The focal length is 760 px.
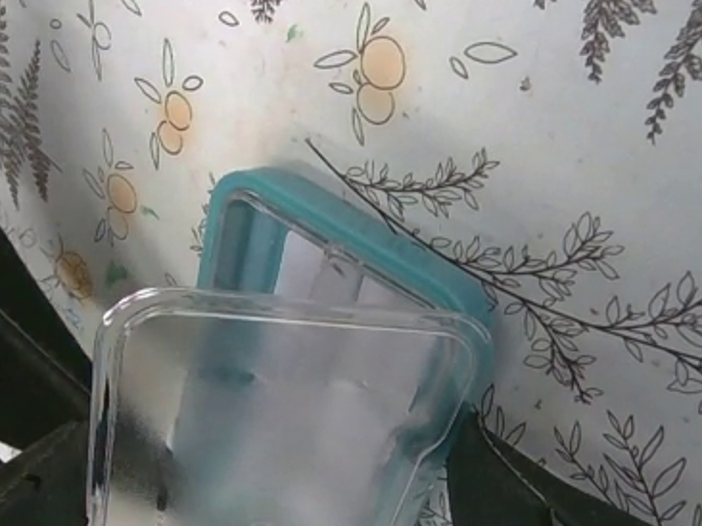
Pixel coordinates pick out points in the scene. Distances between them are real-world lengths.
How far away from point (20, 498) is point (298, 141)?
9.6cm

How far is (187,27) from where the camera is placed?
6.92 inches

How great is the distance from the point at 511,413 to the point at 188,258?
9.4 centimetres

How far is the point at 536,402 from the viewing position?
149mm

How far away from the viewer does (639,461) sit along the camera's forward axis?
139 mm

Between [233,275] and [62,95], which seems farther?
[62,95]

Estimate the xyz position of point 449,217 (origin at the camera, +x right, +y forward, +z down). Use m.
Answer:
(0.019, 0.149, -0.008)

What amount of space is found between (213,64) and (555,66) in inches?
3.13

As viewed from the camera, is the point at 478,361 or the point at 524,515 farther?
the point at 478,361

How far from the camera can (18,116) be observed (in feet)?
0.75

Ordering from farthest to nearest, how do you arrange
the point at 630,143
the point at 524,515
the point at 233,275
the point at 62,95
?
the point at 62,95
the point at 233,275
the point at 630,143
the point at 524,515

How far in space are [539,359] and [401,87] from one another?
2.27 inches

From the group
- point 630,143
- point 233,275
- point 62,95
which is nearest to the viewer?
point 630,143

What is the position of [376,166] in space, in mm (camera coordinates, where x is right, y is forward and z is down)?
(5, 155, -19)

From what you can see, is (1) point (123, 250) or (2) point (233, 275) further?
(1) point (123, 250)

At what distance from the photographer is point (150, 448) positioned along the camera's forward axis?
122 millimetres

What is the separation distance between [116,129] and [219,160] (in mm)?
39

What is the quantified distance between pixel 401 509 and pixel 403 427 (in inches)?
0.92

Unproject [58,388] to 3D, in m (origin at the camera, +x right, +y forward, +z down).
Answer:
(-0.066, 0.162, 0.028)

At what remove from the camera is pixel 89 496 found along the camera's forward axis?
0.434 feet

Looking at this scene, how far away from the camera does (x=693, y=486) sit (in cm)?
13.5

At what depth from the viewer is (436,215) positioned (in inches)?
5.92

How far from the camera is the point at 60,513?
11.5cm
